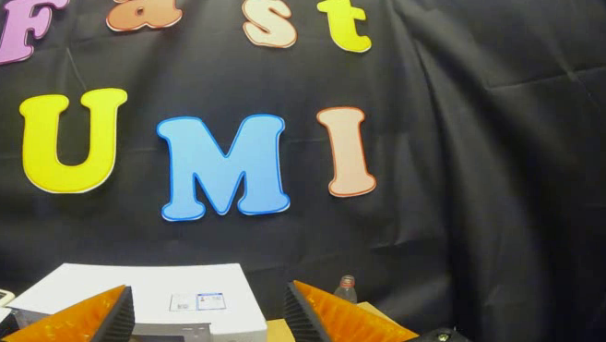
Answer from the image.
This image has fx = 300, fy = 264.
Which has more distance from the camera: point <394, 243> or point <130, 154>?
point <394, 243>
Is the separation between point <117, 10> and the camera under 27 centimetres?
no
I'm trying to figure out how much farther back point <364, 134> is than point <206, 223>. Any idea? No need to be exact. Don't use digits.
twenty-two centimetres
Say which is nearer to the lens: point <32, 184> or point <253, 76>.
point <32, 184>
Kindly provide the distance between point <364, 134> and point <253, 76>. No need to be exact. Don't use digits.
forty-one centimetres
